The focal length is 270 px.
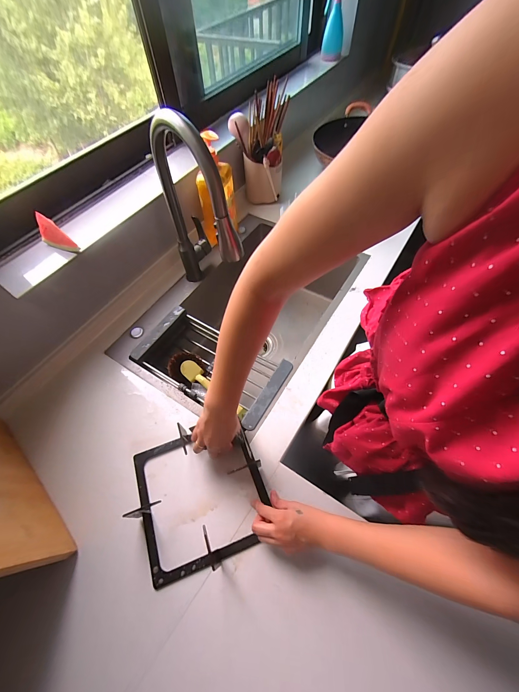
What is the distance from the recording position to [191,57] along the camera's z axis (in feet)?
4.683

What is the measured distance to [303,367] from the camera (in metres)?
0.649

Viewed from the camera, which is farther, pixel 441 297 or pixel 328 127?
pixel 328 127

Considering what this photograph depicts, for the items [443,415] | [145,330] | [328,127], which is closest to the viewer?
[443,415]

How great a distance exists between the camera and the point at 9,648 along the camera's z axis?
438mm

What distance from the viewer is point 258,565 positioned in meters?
0.443

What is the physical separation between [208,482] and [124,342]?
423 millimetres

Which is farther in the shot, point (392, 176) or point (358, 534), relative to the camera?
point (358, 534)

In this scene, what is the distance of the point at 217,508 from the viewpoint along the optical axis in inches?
19.55

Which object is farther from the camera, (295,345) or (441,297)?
(295,345)

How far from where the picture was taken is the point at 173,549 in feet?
1.509

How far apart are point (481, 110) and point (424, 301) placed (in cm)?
11.5

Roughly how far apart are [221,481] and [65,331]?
0.719 m

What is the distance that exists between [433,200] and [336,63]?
5.264 ft

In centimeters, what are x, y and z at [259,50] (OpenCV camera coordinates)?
(-0.9, -155.3, 154.7)

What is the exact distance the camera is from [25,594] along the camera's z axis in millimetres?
504

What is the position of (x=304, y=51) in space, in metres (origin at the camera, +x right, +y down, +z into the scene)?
(0.182, -1.229, 1.236)

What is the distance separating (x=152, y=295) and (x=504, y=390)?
78.2 centimetres

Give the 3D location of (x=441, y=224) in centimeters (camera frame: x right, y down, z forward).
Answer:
(12.1, -8.0, 19.3)

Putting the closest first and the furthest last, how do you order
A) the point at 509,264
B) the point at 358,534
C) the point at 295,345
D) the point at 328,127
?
the point at 509,264 → the point at 358,534 → the point at 295,345 → the point at 328,127

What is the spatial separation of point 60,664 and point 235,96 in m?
1.515

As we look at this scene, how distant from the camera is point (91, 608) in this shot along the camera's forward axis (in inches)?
16.95

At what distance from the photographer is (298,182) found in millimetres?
1192
